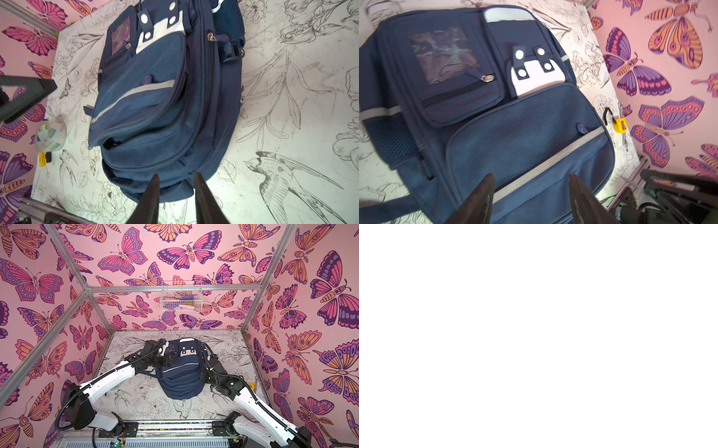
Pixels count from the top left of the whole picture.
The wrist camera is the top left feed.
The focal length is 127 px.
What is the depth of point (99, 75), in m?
0.376
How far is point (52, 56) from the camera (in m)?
0.659
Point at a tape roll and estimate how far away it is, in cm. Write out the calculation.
Pixel: (51, 137)
Edge pixels: (35, 136), (66, 133)
Apparent span = sqrt((66 - 35)^2 + (136 - 133)^2) = 31 px
True span: about 11.1 cm
Distance = focal length * true span / apparent span = 127 * 11.1 / 31 = 45.5 cm
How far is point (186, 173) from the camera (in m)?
0.181
